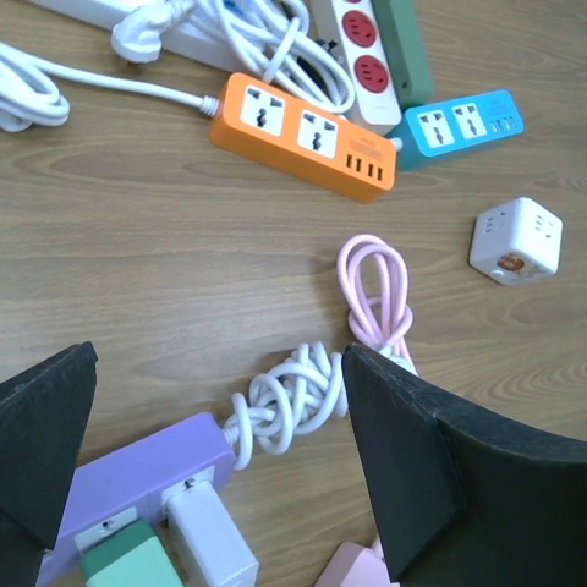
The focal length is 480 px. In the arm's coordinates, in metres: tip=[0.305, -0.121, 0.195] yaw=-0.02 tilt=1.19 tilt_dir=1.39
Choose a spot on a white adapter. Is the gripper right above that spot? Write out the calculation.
White adapter: pixel (516, 243)
Going straight down, the gripper lands at: (123, 394)
Offset right in the picture: about 0.323 m
Offset up in the picture: about 0.132 m
Picture right, in the arm's axes = (cos(yaw), sin(yaw)) = (cos(-0.02), sin(-0.02)) = (1.000, -0.020)
Picture up, in the arm's axes = (-sin(yaw), cos(yaw)) = (0.020, 1.000)
Move = offset right * picture right + offset up * picture up = 0.323 * (1.000, -0.020) + 0.132 * (0.020, 1.000) = (0.326, 0.126) m
Goal = tip + move = (0.305, -0.121) + (0.326, 0.126) = (0.631, 0.005) m
Length of the move = sqrt(0.326^2 + 0.126^2) = 0.350 m
Lined up (within 0.02 m)? 0.350 >= 0.02, so no
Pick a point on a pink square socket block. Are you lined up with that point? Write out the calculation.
Pink square socket block: pixel (355, 565)
Going straight down, the gripper lands at: (123, 394)
Offset right in the picture: about 0.160 m
Offset up in the picture: about -0.115 m
Picture right, in the arm's axes = (cos(yaw), sin(yaw)) = (cos(-0.02), sin(-0.02)) = (1.000, -0.020)
Picture up, in the arm's axes = (-sin(yaw), cos(yaw)) = (0.020, 1.000)
Move = offset right * picture right + offset up * picture up = 0.160 * (1.000, -0.020) + (-0.115) * (0.020, 1.000) = (0.158, -0.118) m
Goal = tip + move = (0.305, -0.121) + (0.158, -0.118) = (0.463, -0.239) m
Length of the move = sqrt(0.158^2 + (-0.118)^2) = 0.197 m
Lined up (within 0.02 m)? 0.197 >= 0.02, so no
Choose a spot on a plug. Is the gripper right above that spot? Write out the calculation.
Plug: pixel (439, 131)
Going straight down, the gripper lands at: (123, 394)
Offset right in the picture: about 0.268 m
Offset up in the picture: about 0.242 m
Picture right, in the arm's axes = (cos(yaw), sin(yaw)) = (cos(-0.02), sin(-0.02)) = (1.000, -0.020)
Picture up, in the arm's axes = (-sin(yaw), cos(yaw)) = (0.020, 1.000)
Move = offset right * picture right + offset up * picture up = 0.268 * (1.000, -0.020) + 0.242 * (0.020, 1.000) = (0.273, 0.237) m
Goal = tip + move = (0.305, -0.121) + (0.273, 0.237) = (0.578, 0.116) m
Length of the move = sqrt(0.273^2 + 0.237^2) = 0.362 m
Lined up (within 0.02 m)? 0.362 >= 0.02, so no
